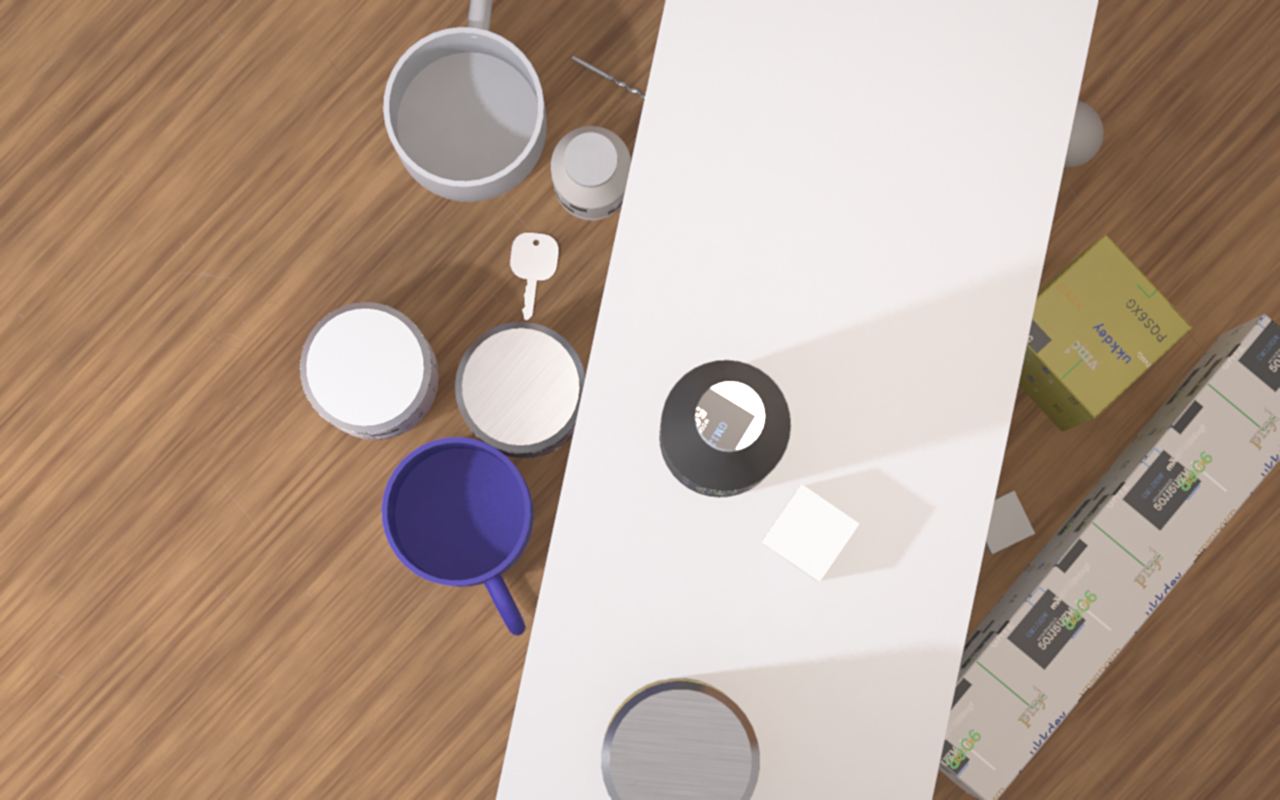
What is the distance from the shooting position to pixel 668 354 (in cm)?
223.7

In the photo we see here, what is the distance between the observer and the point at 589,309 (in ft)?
8.841

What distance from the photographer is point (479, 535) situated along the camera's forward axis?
2684 millimetres

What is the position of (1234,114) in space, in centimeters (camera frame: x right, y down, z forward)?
(35.1, -16.9, 270.1)

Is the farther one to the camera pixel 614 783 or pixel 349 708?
pixel 349 708

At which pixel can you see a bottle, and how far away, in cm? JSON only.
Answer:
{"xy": [591, 172], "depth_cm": 256.4}

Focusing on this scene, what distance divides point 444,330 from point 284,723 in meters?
0.249

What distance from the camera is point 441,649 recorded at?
105.72 inches

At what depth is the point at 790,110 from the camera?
2243 millimetres

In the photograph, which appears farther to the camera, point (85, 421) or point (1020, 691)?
point (85, 421)

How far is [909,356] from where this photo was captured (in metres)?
2.237

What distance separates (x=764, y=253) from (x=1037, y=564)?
45.3cm

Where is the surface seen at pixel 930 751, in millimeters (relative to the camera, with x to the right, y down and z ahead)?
(142, 171, 2228)

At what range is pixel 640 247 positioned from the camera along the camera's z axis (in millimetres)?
2239

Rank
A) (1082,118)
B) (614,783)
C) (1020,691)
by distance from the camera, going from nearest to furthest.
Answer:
(614,783) < (1020,691) < (1082,118)

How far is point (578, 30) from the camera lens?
8.866 feet

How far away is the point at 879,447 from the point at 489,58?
55.4 cm

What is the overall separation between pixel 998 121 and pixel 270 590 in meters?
0.643

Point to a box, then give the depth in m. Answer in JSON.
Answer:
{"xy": [1095, 335], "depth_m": 2.502}
